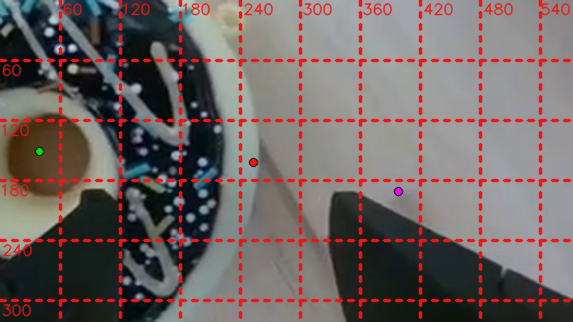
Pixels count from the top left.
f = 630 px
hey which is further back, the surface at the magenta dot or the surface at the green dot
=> surface at the magenta dot
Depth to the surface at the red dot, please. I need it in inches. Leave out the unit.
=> 4.7
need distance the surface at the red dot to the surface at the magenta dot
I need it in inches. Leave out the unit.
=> 1.6
